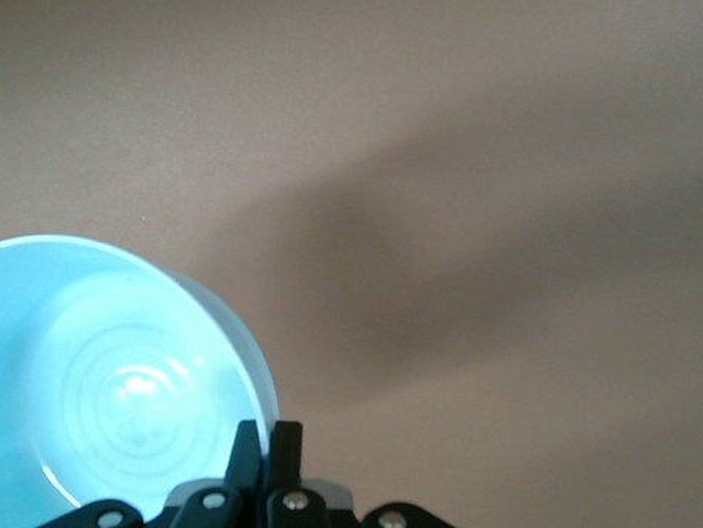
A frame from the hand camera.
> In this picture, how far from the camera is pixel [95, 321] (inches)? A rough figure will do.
approx. 8 inches
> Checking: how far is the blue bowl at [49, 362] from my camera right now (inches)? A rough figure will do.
approx. 8 inches
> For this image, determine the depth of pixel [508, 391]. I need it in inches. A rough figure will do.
approx. 13 inches
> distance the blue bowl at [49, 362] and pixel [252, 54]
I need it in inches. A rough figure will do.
approx. 7 inches
